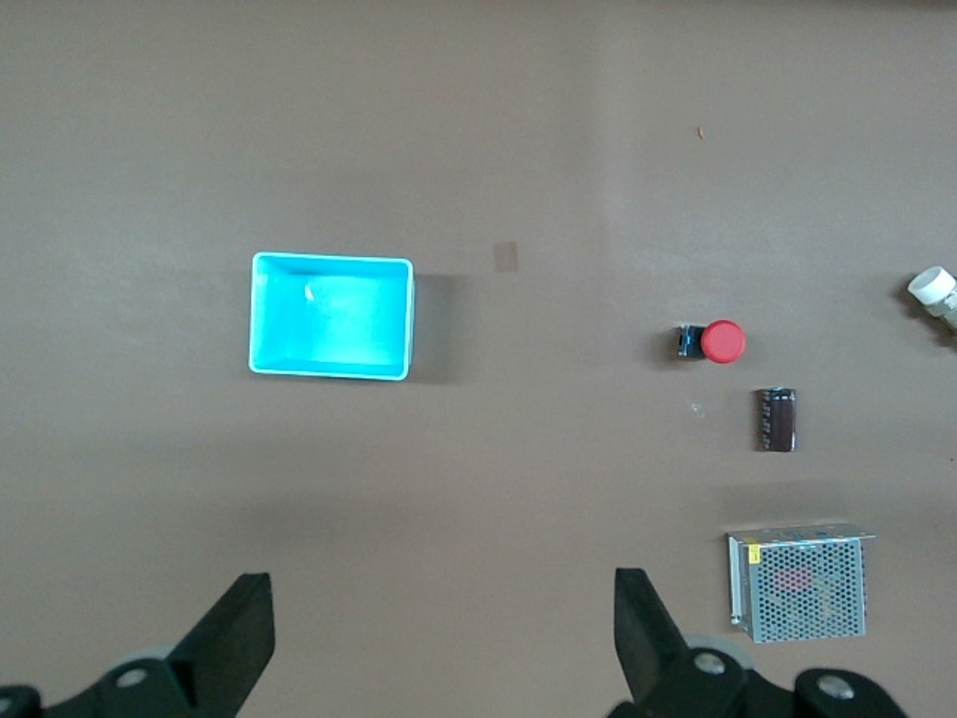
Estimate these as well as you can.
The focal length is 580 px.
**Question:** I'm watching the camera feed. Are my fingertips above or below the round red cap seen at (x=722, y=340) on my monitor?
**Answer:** The fingertips appear below the round red cap seen at (x=722, y=340) in the camera image.

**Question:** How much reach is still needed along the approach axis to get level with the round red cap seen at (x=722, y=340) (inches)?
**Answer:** About 13.7 in, forward only.

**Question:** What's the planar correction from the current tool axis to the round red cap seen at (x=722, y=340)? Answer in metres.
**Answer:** Shift 0.220 m right and 0.054 m up.

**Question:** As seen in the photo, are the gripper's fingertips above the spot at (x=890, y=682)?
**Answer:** Yes.

